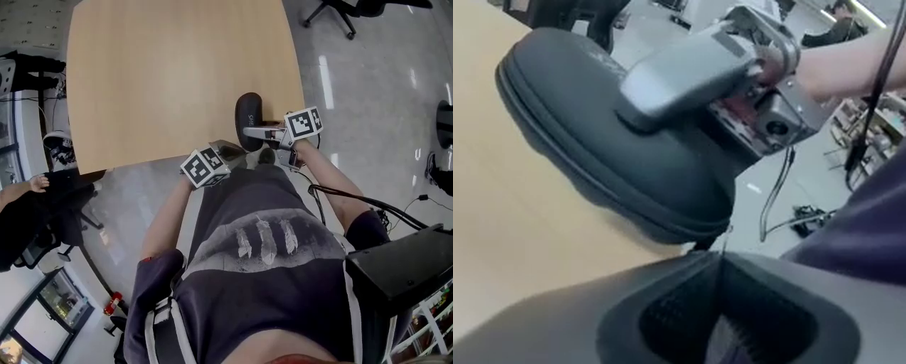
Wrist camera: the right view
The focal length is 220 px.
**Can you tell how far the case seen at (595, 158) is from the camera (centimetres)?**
7.9 centimetres.

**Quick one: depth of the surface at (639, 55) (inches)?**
93.7 inches.

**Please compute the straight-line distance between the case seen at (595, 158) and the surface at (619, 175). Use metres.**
0.011 metres.

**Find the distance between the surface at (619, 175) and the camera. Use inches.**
3.2 inches.

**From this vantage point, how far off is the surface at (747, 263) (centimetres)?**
9.3 centimetres.

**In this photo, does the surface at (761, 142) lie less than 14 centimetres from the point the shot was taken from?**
No.

